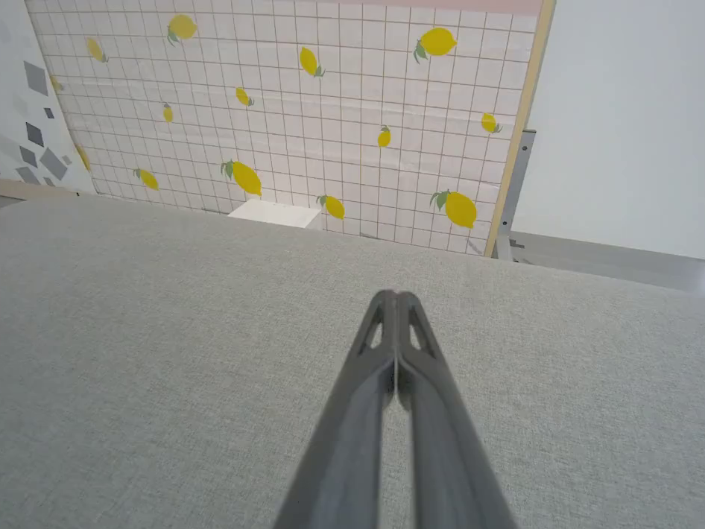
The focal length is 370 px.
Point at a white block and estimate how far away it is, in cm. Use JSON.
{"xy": [297, 213], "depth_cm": 99.5}
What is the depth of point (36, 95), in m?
1.020
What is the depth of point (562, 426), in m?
0.248
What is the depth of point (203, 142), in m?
0.986
